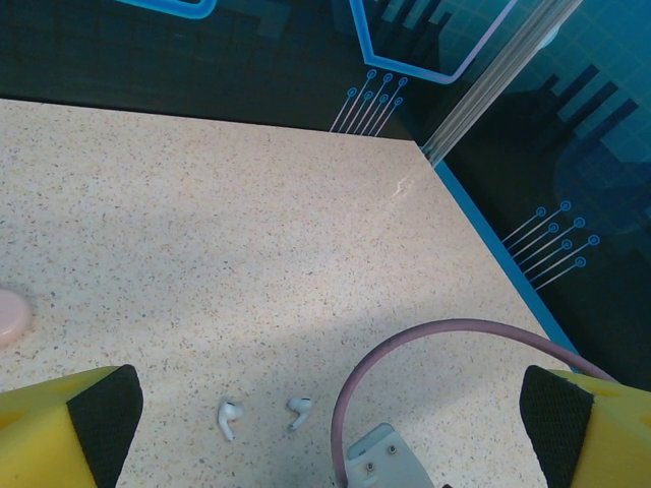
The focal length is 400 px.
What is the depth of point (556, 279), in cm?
70.2
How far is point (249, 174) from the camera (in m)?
0.566
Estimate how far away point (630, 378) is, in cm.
61.8
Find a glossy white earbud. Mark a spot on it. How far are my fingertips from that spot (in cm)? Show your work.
Where the fingertips would meet: pixel (330, 388), depth ≈ 9.3 cm
Glossy white earbud: pixel (231, 411), depth ≈ 35.4 cm
Forward = object depth - fingertip depth = 35.4 - 9.3 = 26.1 cm
Right of the fingertips ≈ -8.6 cm
Down from the fingertips ≈ 11.6 cm
Distance = √(forward² + right² + down²) = √(26.1² + (-8.6)² + 11.6²) = 29.8 cm
